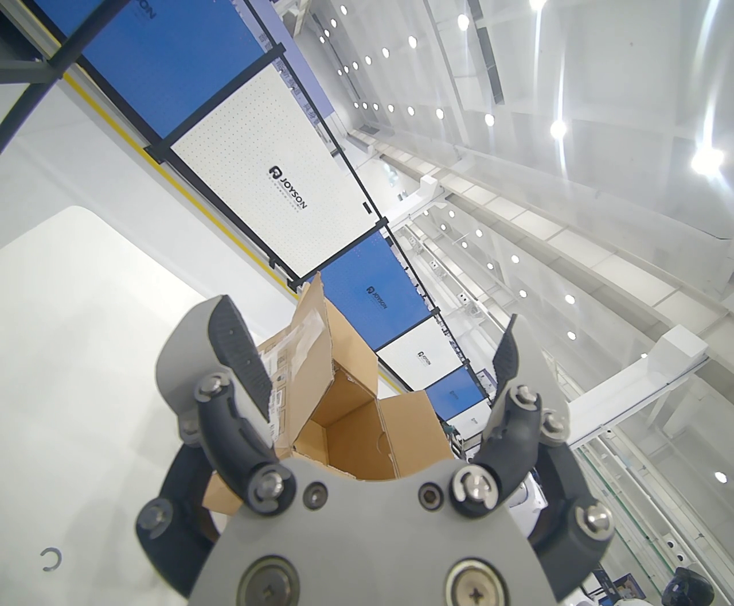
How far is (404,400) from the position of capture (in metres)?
0.65

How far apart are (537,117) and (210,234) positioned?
20.480 ft

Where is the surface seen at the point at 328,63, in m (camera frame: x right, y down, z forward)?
(-1.337, -6.811, 7.482)

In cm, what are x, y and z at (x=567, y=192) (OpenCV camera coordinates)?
(413.0, -237.6, 573.2)

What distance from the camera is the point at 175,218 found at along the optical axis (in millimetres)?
1761

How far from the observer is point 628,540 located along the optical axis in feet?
17.43

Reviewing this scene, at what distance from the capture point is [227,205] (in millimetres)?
2263

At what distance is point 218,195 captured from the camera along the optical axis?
86.76 inches

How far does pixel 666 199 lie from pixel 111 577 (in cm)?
668.2

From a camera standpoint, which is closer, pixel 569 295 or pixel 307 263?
pixel 307 263

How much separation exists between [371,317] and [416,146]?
7.29m

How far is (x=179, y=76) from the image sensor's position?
67.35 inches

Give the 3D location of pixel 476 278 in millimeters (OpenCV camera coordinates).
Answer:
(3017, -718, 8133)

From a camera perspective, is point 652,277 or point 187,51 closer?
point 187,51

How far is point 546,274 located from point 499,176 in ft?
9.06

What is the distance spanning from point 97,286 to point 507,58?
6.93 metres

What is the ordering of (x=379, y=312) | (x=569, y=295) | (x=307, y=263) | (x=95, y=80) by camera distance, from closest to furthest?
(x=95, y=80), (x=307, y=263), (x=379, y=312), (x=569, y=295)

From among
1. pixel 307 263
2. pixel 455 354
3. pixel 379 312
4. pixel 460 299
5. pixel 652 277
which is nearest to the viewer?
pixel 307 263

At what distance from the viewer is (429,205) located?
27.687 feet

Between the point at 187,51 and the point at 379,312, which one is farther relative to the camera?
the point at 379,312

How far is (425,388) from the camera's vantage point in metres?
4.52

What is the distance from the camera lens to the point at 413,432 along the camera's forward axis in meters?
0.59

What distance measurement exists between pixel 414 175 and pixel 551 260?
458.2 centimetres
